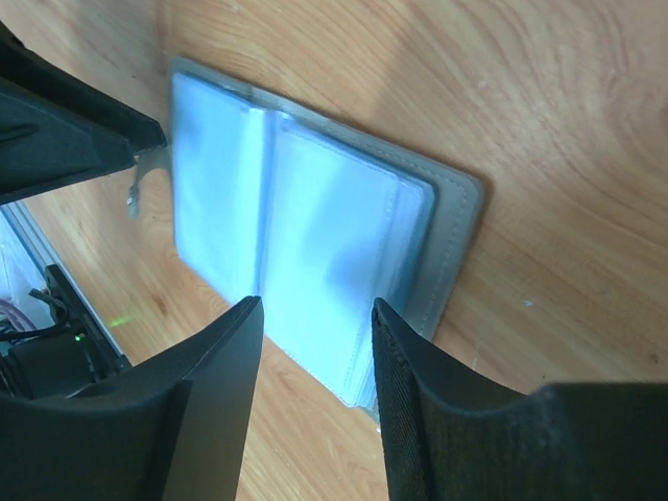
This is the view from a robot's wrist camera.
### Tell me the distance between the camera and the spot at pixel [338, 193]. Use millimeters. Roughly is fine. Number only.
154

### Could you estimate how far the spot at pixel [372, 454] is from the camera? Use millimeters. Roughly is fine. Number only.
197

### What is the distance between the spot at pixel [227, 214] and the spot at pixel [522, 374], measured point to point? Use millimeters. Roughly is fine. Number only.
136

### Let me know the depth of the spot at pixel [227, 214]. Use millimeters. Roughly is fine. Number only.
203

### i need the depth for the spot at pixel [214, 400]
Use millimeters. Roughly is fine. Number only.
87

